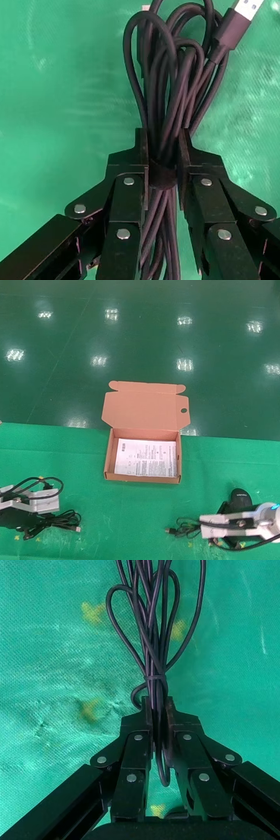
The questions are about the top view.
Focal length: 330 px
(1) ok so the point at [19, 144] and the silver USB plug located at [244, 7], which one is further away from the camera in this shot
1: the point at [19, 144] 2: the silver USB plug located at [244, 7]
Solution: 1: the point at [19, 144]
(2) ok so the point at [70, 181] and the point at [164, 223], which one is further away from the camera in this shot
1: the point at [70, 181] 2: the point at [164, 223]
Solution: 1: the point at [70, 181]
(3) Can you tell if the point at [65, 46] is more than 0.3 meters away from the camera?
1: No 2: Yes
Solution: 1: No
